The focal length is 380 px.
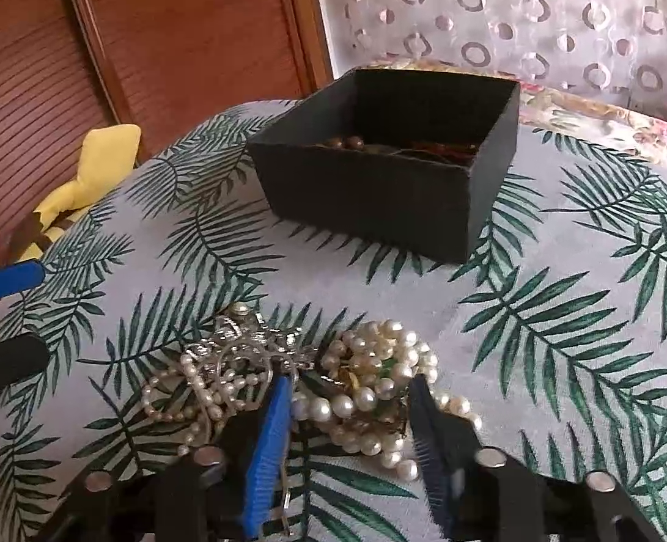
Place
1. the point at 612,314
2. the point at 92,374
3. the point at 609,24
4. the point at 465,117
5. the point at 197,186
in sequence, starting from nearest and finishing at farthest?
the point at 612,314 < the point at 92,374 < the point at 465,117 < the point at 197,186 < the point at 609,24

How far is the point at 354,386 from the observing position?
12.8cm

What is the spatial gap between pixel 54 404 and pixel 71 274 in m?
0.13

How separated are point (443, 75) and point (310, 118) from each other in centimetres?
9.7

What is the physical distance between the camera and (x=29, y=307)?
245 mm

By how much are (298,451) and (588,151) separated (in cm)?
28.7

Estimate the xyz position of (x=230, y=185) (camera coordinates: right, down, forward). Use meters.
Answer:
(-0.082, -0.069, 0.288)

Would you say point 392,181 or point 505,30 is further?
point 505,30

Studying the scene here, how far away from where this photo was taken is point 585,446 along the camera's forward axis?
10.5 centimetres

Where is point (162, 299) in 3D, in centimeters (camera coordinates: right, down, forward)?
(-10.3, 1.6, 21.0)

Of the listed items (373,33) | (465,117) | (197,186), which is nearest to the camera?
(465,117)

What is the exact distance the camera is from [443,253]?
0.18m

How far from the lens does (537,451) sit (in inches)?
4.34

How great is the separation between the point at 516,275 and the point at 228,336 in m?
0.14

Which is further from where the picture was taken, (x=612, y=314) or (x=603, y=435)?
(x=612, y=314)

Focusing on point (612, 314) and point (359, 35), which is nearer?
point (612, 314)

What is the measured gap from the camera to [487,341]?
0.486 ft

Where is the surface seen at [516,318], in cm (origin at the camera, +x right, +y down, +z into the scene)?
(8.1, 2.0, 15.3)

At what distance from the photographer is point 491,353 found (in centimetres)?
14.4

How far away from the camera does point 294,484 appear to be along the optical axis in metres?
0.12

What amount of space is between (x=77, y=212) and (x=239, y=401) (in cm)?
59.9

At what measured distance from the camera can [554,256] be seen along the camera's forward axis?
0.17 m

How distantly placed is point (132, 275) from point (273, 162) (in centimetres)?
12.8
